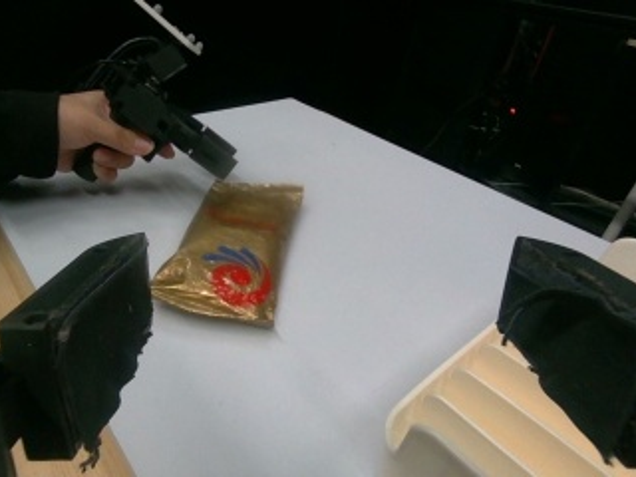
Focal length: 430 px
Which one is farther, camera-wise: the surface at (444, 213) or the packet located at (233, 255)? the surface at (444, 213)
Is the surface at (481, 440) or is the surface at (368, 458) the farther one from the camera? the surface at (368, 458)
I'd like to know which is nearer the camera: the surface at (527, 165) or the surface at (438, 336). the surface at (438, 336)
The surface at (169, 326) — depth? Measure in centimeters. 29.9 cm
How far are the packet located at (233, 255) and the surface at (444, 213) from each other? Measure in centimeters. 25.9 cm
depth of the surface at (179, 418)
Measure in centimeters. 24.4 cm
